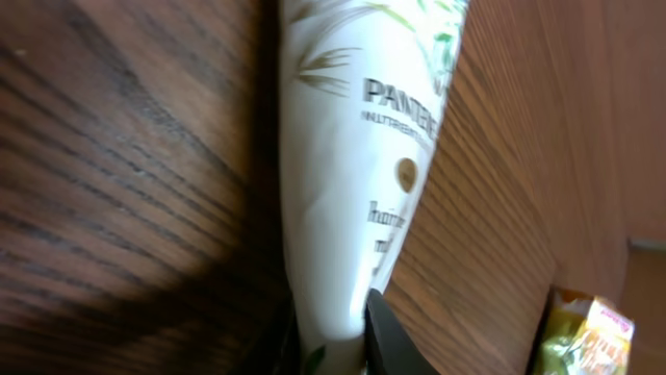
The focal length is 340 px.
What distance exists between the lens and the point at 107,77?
80 mm

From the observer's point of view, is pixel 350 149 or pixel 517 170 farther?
pixel 517 170

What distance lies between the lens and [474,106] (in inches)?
7.98

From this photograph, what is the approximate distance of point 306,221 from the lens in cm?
8.0

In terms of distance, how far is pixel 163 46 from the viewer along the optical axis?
0.287 feet

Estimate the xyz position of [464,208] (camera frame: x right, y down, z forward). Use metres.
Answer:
(0.083, 0.014, 0.206)

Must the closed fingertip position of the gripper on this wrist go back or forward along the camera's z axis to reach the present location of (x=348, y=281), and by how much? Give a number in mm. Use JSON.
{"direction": "back", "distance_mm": 19}

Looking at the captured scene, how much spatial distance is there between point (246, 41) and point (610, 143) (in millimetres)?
579

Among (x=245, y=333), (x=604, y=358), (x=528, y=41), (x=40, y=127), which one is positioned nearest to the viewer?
(x=40, y=127)

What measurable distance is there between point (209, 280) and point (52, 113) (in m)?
0.058

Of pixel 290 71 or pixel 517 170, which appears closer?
pixel 290 71

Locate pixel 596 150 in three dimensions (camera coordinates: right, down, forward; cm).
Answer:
(34.8, -4.6, 43.6)

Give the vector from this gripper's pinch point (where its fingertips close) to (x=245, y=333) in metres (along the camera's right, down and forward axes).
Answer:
(-0.028, 0.014, 0.017)

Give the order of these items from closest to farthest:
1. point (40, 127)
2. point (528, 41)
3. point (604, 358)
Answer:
1. point (40, 127)
2. point (528, 41)
3. point (604, 358)

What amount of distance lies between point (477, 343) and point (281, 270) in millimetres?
189

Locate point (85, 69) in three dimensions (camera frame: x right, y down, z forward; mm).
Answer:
(-56, -27, 77)

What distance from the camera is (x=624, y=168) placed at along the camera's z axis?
545 millimetres

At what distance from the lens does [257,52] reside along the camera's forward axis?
10.5 centimetres

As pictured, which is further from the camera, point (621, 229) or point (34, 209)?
point (621, 229)

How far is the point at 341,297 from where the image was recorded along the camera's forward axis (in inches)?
2.97

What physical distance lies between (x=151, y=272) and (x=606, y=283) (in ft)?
2.401

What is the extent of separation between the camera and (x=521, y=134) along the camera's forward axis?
258 mm

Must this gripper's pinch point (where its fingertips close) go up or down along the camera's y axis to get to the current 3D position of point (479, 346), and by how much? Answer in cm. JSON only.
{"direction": "down", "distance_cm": 8.1}

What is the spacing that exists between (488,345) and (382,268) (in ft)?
0.736

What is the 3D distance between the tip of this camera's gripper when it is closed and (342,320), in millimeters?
21

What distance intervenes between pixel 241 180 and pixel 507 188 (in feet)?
0.701

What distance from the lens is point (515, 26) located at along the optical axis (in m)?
0.233
